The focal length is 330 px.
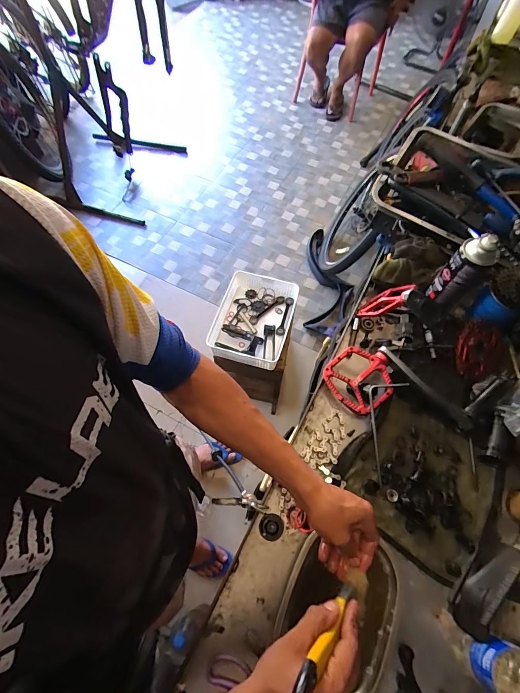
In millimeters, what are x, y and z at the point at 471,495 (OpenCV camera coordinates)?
(347, 244, 547)

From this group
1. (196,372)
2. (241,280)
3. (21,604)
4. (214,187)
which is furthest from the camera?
(214,187)

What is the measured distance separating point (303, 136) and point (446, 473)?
2.554 metres

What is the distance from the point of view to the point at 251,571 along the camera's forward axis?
0.505 meters

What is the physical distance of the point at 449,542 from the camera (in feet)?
1.727

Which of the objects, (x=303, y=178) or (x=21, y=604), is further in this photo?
(x=303, y=178)

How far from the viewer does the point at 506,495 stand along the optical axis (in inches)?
22.04

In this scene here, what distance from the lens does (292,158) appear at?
2.278 meters

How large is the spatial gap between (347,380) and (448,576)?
0.328 m

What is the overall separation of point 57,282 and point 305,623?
1.354ft

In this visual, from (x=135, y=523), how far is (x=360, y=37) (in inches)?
106.82

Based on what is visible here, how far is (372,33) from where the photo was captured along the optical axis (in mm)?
1979

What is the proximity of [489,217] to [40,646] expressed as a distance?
913mm

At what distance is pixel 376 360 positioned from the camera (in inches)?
24.04

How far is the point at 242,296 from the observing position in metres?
1.269

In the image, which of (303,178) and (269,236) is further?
(303,178)

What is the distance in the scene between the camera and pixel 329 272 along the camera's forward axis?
5.833 ft

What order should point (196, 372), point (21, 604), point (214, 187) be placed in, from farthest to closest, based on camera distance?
1. point (214, 187)
2. point (196, 372)
3. point (21, 604)

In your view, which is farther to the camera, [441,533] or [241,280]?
[241,280]

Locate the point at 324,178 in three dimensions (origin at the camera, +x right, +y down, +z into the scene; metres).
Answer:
(0.432, -1.135, 2.254)

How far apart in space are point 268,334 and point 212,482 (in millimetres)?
674

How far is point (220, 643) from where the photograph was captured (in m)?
0.468

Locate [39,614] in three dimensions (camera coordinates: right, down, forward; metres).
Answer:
(-0.155, 0.188, 0.234)
